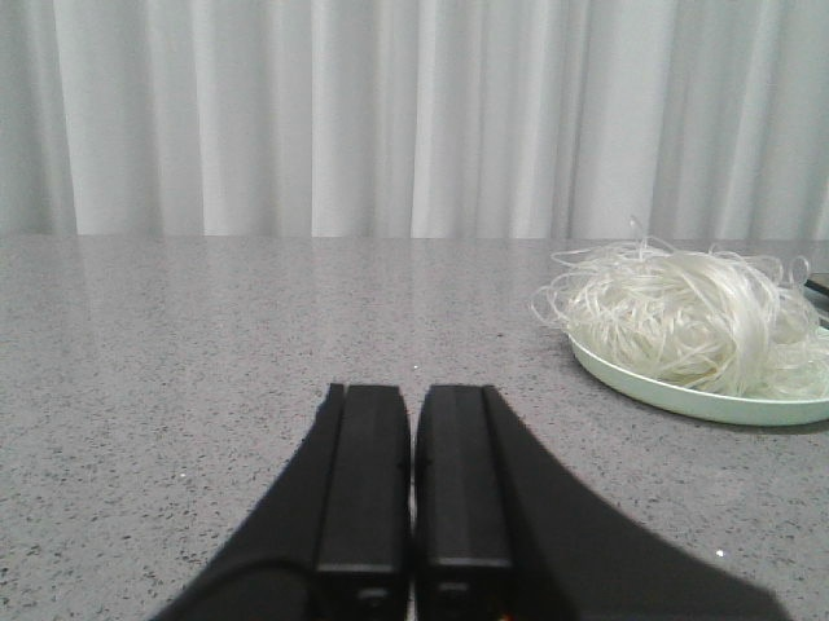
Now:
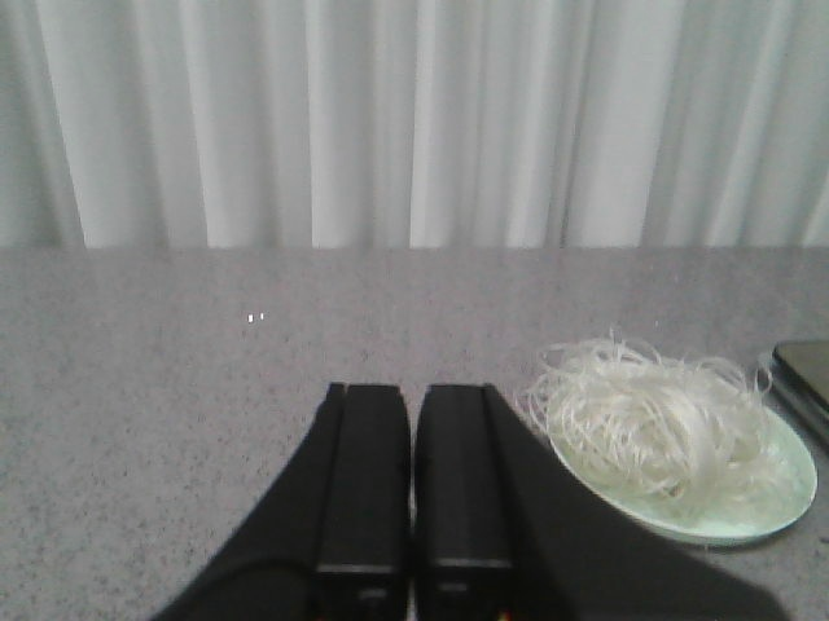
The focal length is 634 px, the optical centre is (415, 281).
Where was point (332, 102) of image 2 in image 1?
[335, 85]
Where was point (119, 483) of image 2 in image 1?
[90, 383]
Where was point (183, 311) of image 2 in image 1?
[174, 274]
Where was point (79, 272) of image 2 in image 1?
[68, 250]
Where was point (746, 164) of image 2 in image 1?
[750, 154]
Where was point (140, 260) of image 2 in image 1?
[132, 244]
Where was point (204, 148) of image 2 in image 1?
[205, 130]
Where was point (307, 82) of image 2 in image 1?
[311, 65]
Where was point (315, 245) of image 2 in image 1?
[314, 234]
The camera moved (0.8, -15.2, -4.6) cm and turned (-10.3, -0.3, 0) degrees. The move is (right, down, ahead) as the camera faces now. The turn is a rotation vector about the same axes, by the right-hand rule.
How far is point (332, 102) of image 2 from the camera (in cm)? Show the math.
Same point in image 1: (335, 85)
Lens distortion: small
With the camera's turn undone = (335, 85) rotated by (10.3, 0.3, 0) degrees = (332, -49)
Disparity in y = -49 − 102 = -151 px
Pixels from centre = -49 − 281 = -330 px
Depth = (focal length × move down − pixels from centre × move ahead) / disparity = (634 × (-15.2) − (-330) × (-4.6)) / (-151) = (-9636.8 − 1518) / (-151) = -11154.8 / (-151) = 73.9 cm
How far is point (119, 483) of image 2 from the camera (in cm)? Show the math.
Same point in image 1: (90, 383)
Lens distortion: small
With the camera's turn undone = (90, 383) rotated by (10.3, 0.3, 0) degrees = (98, 268)
Disparity in y = 268 − 483 = -215 px
Pixels from centre = 268 − 281 = -13 px
Depth = (focal length × move down − pixels from centre × move ahead) / disparity = (634 × (-15.2) − (-13) × (-4.6)) / (-215) = (-9636.8 − 59.8) / (-215) = -9696.6 / (-215) = 45.1 cm
